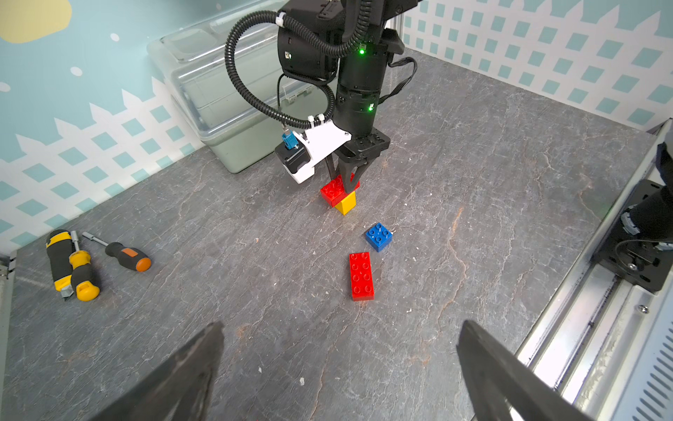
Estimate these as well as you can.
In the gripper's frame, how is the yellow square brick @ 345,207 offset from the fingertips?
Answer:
Right 1.2 centimetres, down 10.6 centimetres, forward 31.0 centimetres
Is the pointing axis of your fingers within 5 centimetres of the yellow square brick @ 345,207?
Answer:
Nope
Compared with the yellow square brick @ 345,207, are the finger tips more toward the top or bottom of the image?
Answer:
Bottom
